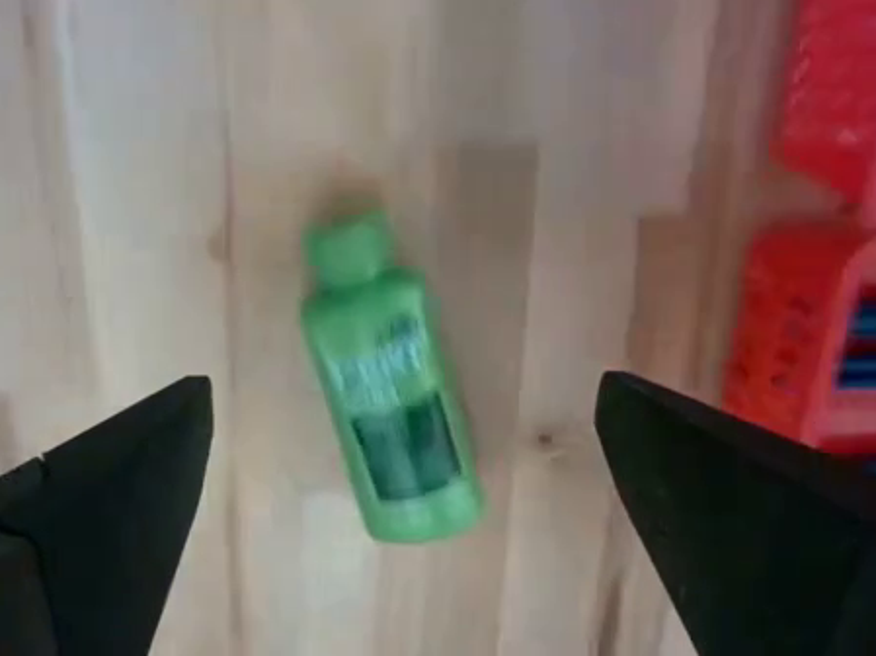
- How much is the width of the green bottle seen at (393, 412)?
- Roughly 1.4 inches.
- length the green bottle seen at (393, 412) please
- Roughly 3.8 inches.
